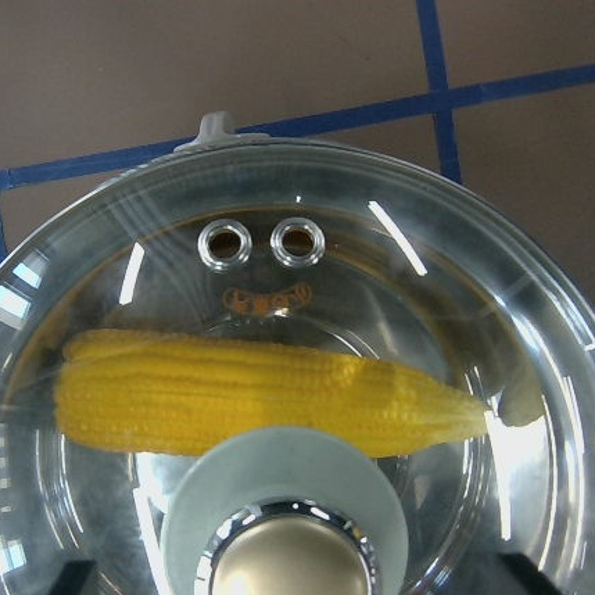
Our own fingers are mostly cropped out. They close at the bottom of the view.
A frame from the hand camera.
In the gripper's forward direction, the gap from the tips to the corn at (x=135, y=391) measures 0.093 meters.
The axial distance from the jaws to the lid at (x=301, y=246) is 0.073 meters.
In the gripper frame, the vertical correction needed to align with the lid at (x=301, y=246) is 0.083 meters up.
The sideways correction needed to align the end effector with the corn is 0.054 meters left.
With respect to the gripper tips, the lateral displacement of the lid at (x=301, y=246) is 0.009 meters right.
